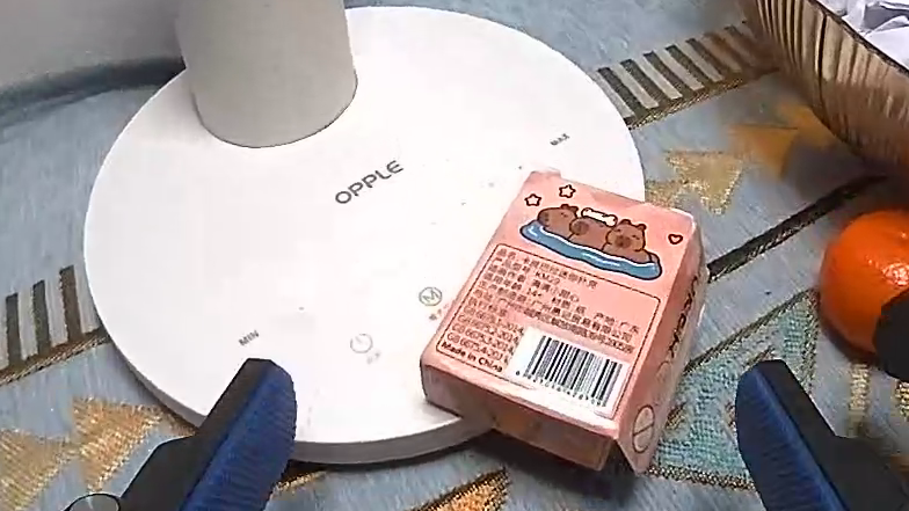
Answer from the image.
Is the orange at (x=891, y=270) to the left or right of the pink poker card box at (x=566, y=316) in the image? right
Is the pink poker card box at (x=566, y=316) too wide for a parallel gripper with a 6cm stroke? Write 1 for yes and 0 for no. 0
